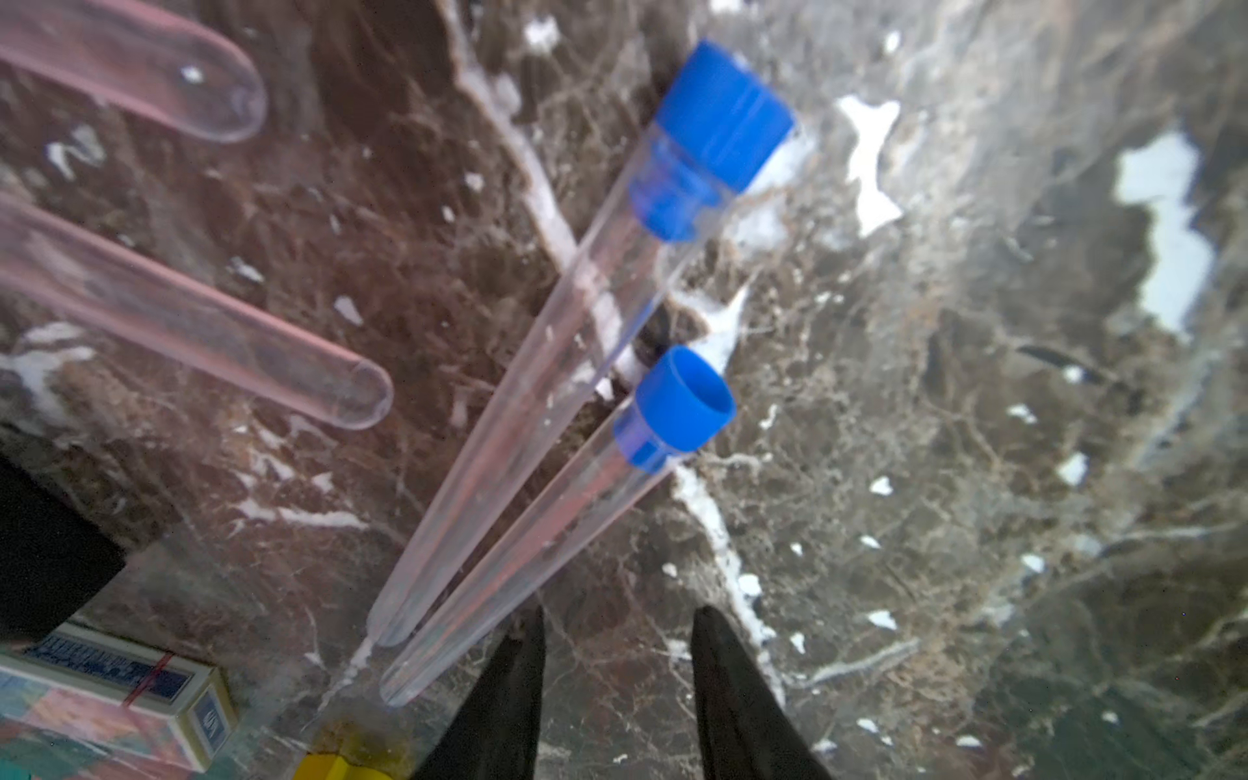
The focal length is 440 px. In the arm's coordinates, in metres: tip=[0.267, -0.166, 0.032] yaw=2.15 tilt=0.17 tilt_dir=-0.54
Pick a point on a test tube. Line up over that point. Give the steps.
Test tube: at (114, 290)
Where the gripper would land: (625, 546)
Error right in the image ≈ -0.102 m
Error up in the image ≈ 0.062 m
Image right, in the arm's axes = (cos(yaw), sin(yaw)) = (cos(2.15), sin(2.15)) = (-0.547, 0.837)
Image up, in the arm's axes = (-sin(yaw), cos(yaw)) = (-0.837, -0.547)
Move = error right × image right + error up × image up = -0.102 × (-0.547, 0.837) + 0.062 × (-0.837, -0.547) = (0.004, -0.119) m
Target = tip + move = (0.267, -0.166) + (0.004, -0.119) = (0.271, -0.285) m
Distance to move = √(0.004² + (-0.119)²) = 0.119 m
Lined up before moving (within 0.02 m)? 0.119 ≥ 0.02, so no
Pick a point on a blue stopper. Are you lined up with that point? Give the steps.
Blue stopper: at (682, 407)
Where the gripper would land: (625, 546)
Error right in the image ≈ 0.011 m
Error up in the image ≈ 0.049 m
Image right, in the arm's axes = (cos(yaw), sin(yaw)) = (cos(2.15), sin(2.15)) = (-0.547, 0.837)
Image up, in the arm's axes = (-sin(yaw), cos(yaw)) = (-0.837, -0.547)
Move = error right × image right + error up × image up = 0.011 × (-0.547, 0.837) + 0.049 × (-0.837, -0.547) = (-0.047, -0.018) m
Target = tip + move = (0.267, -0.166) + (-0.047, -0.018) = (0.220, -0.184) m
Distance to move = √((-0.047)² + (-0.018)²) = 0.050 m
Lined up (within 0.02 m)? 0.050 ≥ 0.02, so no
